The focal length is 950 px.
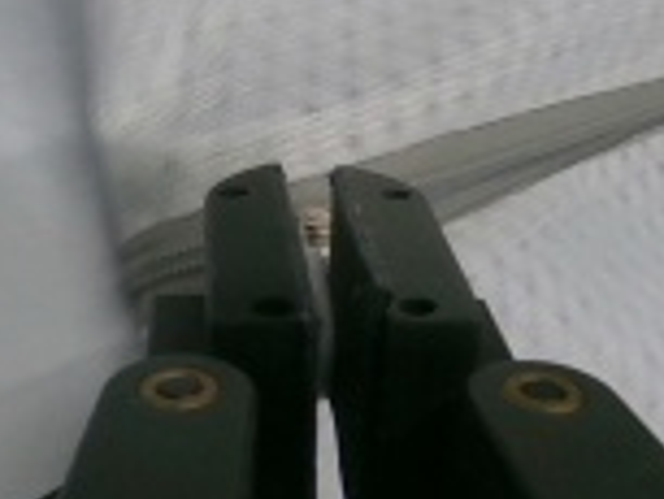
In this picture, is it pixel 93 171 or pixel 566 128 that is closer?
pixel 93 171

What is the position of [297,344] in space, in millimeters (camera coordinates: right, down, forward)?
(-3, 9, 84)

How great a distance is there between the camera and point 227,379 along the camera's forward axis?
0.077 meters

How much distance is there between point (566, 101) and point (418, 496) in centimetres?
12.7

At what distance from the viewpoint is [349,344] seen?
0.305 feet

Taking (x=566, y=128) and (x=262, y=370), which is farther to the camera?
(x=566, y=128)

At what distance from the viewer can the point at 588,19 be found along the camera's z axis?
0.207 meters

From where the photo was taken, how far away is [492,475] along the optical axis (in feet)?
0.228

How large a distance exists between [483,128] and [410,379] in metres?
0.105

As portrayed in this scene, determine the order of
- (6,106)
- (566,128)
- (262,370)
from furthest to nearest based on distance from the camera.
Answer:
(566,128)
(6,106)
(262,370)

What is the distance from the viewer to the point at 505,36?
19.1 cm

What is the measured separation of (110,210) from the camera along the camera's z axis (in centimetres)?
12.7

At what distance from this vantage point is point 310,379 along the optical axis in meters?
0.086

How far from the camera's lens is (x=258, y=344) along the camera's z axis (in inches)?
3.29

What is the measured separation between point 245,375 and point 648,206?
14.4 centimetres

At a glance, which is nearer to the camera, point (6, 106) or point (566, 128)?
point (6, 106)

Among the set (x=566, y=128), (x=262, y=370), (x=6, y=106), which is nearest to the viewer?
(x=262, y=370)

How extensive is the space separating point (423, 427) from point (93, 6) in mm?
88

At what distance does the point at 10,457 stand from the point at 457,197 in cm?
9.0

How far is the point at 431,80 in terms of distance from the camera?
177 mm

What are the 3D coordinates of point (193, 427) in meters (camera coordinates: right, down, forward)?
(-0.011, 0.013, 0.070)

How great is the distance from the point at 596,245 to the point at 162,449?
5.33 inches

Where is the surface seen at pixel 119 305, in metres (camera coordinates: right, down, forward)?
(-0.028, 0.007, 0.123)
